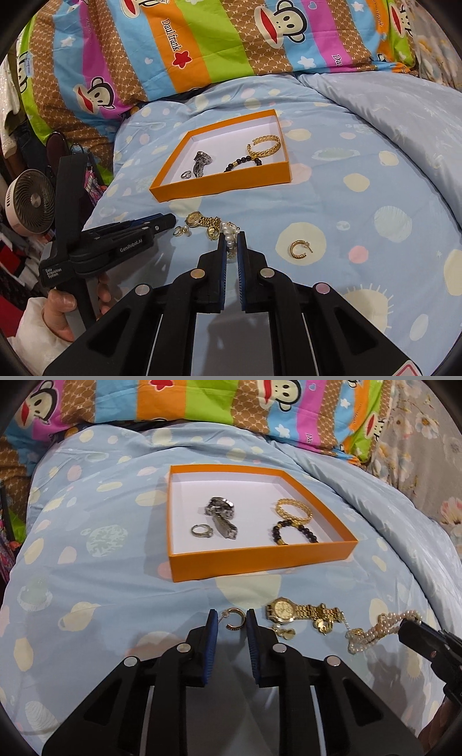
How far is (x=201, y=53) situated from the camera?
1.552ft

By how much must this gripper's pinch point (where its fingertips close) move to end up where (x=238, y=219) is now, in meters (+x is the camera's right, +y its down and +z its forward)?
(0.005, -0.009, 0.070)

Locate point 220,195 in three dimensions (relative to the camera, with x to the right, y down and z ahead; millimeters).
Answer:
(-15, 1, 235)

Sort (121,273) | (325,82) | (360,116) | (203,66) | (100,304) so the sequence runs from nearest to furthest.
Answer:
(100,304), (121,273), (360,116), (325,82), (203,66)

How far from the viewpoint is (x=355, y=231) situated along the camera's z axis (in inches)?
5.47

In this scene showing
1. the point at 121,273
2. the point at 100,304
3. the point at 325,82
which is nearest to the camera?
the point at 100,304

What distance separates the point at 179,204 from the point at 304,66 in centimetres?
62.3

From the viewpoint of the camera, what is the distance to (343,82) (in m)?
0.367

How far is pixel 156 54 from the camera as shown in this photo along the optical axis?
1.479ft

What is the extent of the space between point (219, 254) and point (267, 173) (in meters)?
0.135

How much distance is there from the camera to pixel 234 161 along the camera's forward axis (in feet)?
0.912

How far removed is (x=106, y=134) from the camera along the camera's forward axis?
24.41 inches

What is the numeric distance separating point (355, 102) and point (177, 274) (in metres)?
0.434

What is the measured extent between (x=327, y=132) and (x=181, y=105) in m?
0.500

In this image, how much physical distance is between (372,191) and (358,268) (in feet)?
0.313

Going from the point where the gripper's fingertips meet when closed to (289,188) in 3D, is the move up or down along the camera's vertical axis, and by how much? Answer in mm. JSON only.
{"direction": "up", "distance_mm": 44}

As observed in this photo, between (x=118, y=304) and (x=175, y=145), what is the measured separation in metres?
0.432

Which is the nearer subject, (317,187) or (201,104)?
(317,187)

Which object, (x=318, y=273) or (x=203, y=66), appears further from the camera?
(x=203, y=66)

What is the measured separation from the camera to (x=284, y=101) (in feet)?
1.367

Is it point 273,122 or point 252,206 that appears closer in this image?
point 252,206

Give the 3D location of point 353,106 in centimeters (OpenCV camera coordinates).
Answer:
(25.5, -18.4, 27.9)

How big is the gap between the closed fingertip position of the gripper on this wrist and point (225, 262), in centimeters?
3.6

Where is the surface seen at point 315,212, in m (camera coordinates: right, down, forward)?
(0.087, 0.019, 0.170)

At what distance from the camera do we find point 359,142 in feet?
0.741

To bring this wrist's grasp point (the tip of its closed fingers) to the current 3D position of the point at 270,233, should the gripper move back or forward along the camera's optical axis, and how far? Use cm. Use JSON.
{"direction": "forward", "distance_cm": 4.4}

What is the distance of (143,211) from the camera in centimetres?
27.3
